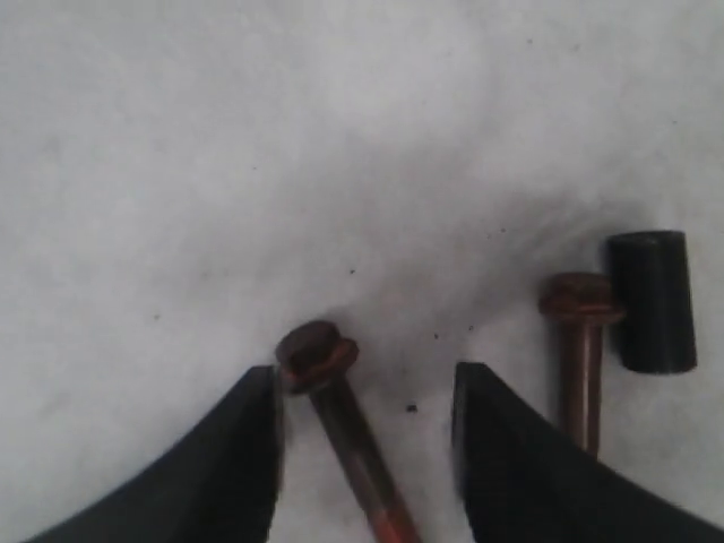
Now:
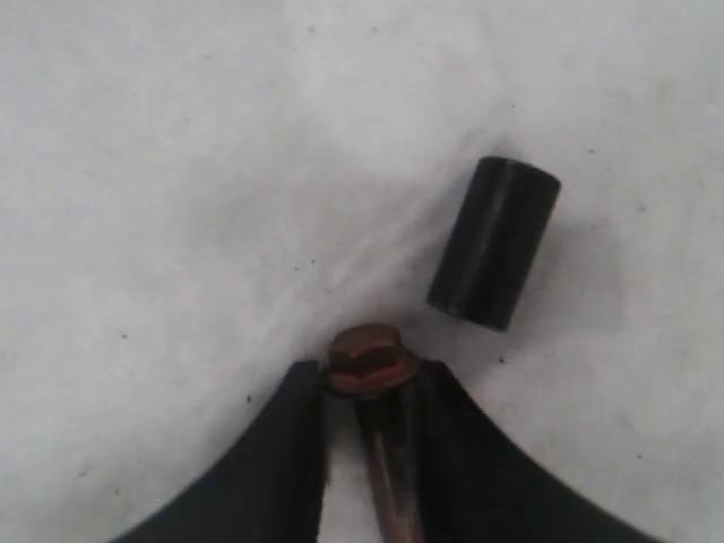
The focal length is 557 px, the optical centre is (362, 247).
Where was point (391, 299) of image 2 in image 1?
[560, 266]
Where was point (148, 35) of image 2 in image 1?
[427, 54]
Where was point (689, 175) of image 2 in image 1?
out of view
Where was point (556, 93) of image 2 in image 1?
[692, 132]
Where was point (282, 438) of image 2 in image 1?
on the gripper
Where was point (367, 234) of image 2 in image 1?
[549, 215]
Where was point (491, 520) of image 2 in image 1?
on the gripper
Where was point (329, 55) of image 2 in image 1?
[541, 83]
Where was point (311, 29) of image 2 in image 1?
[532, 64]
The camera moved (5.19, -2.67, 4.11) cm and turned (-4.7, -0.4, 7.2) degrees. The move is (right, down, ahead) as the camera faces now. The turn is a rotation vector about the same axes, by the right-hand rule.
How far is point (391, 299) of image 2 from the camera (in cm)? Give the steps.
Match in image 1: (560, 266)
Lens distortion: small
Corrected for the turn = (560, 266) rotated by (4.7, 0.4, -7.2) degrees = (563, 195)
Disparity in x = 563 - 391 = 172 px
Pixels from centre = 563 - 362 = 201 px
Depth = (focal length * move right - pixels from centre * move ahead) / disparity = (557 * 5.19 - 201 * 4.11) / 172 = (2890.83 - 826.11) / 172 = 2064.72 / 172 = 12.0 cm
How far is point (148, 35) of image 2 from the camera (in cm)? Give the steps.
Match in image 1: (427, 54)
Lens distortion: small
Corrected for the turn = (427, 54) rotated by (4.7, 0.4, -7.2) degrees = (405, -6)
Disparity in x = 405 - 148 = 257 px
Pixels from centre = 405 - 362 = 43 px
Depth = (focal length * move right - pixels from centre * move ahead) / disparity = (557 * 5.19 - 43 * 4.11) / 257 = (2890.83 - 176.73) / 257 = 2714.1 / 257 = 10.6 cm
